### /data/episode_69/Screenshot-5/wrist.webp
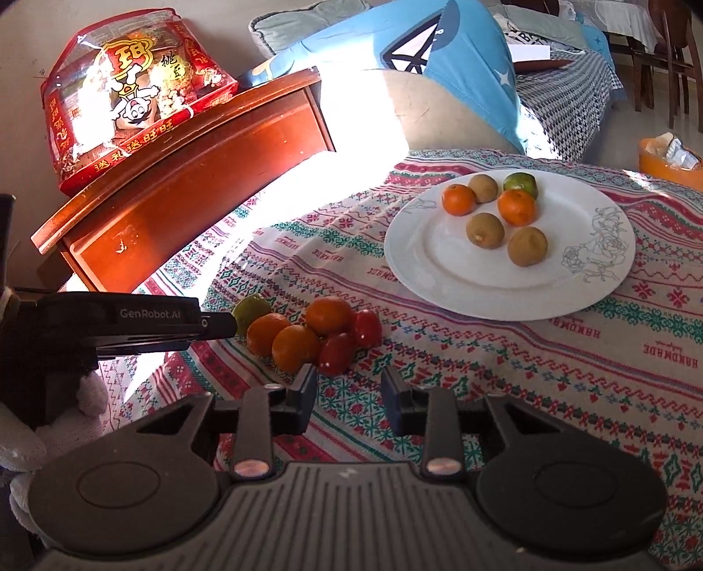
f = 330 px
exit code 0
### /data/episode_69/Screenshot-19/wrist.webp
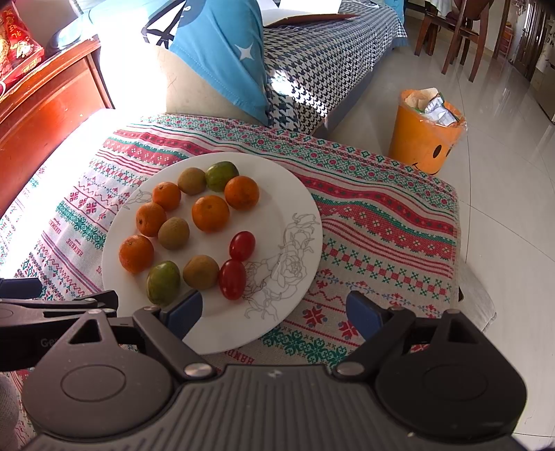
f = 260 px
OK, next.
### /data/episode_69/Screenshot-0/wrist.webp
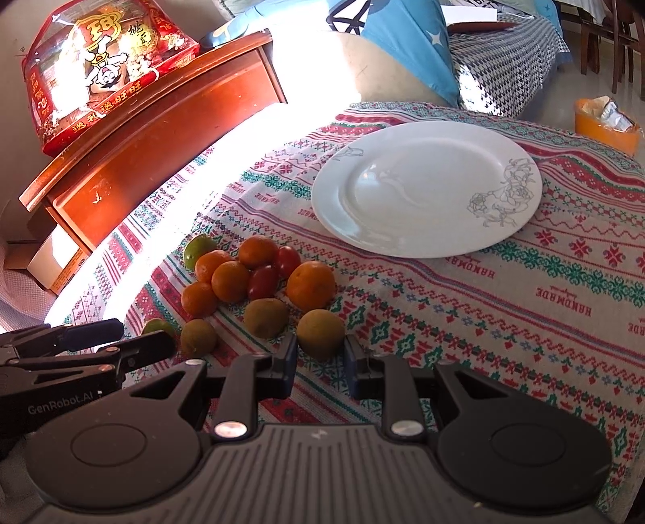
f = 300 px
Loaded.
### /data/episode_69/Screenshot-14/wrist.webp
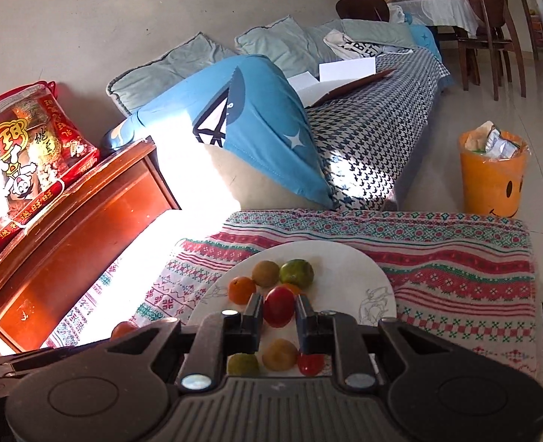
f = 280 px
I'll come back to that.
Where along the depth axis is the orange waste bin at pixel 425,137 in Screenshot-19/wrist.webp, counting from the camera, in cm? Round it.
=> 51 cm.
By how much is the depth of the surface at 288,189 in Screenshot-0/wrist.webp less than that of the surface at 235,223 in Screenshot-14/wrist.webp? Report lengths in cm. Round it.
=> 11 cm.
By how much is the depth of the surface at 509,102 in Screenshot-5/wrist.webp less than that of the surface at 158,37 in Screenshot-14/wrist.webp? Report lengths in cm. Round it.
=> 51 cm.
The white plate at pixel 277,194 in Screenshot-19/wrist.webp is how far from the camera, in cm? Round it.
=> 24 cm.
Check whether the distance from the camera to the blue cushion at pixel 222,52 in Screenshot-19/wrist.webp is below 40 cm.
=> Yes.
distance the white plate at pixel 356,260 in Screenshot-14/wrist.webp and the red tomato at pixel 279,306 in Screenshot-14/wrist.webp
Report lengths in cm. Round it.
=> 15 cm.
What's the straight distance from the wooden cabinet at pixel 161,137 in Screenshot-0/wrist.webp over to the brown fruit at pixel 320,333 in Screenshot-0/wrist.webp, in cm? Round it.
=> 43 cm.
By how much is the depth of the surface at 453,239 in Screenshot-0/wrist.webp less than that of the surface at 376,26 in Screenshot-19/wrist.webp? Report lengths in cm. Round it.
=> 57 cm.
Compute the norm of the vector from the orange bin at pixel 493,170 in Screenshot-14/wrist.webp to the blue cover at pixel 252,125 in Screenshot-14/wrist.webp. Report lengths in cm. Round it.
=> 52 cm.
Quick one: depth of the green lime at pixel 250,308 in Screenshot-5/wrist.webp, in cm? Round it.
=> 24 cm.
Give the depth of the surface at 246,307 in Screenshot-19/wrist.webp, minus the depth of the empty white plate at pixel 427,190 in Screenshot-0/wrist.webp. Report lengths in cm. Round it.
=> -5 cm.
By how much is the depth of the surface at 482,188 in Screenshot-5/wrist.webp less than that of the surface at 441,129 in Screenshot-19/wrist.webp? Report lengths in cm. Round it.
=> 21 cm.
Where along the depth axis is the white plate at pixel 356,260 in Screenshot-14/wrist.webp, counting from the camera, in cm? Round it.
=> 26 cm.
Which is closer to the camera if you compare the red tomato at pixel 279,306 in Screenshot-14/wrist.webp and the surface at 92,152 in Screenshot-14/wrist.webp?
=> The red tomato at pixel 279,306 in Screenshot-14/wrist.webp.
